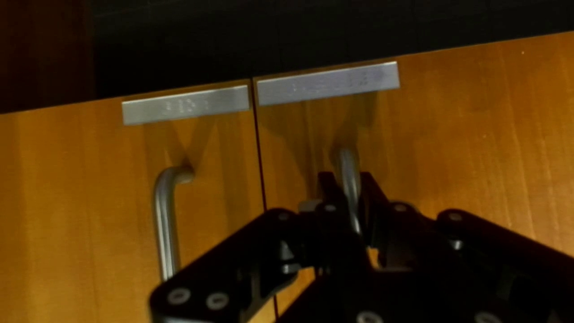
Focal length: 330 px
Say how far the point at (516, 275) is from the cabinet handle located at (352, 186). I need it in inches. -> Best guess: 2.6 in.
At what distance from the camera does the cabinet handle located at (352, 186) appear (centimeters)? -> Approximately 14.6 cm.
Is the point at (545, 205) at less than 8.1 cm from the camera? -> no
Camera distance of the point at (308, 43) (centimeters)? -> Estimated at 47.8 cm.
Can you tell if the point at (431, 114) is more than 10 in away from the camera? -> no
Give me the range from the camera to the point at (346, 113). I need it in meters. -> Close to 0.174 m.
